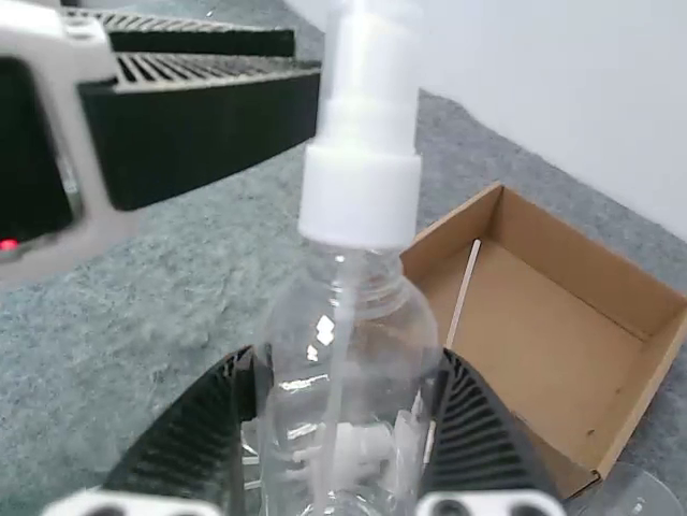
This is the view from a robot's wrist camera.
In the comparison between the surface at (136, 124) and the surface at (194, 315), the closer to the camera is the surface at (136, 124).
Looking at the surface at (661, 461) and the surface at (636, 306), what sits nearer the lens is the surface at (661, 461).
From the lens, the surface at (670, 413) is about 306 millimetres away.
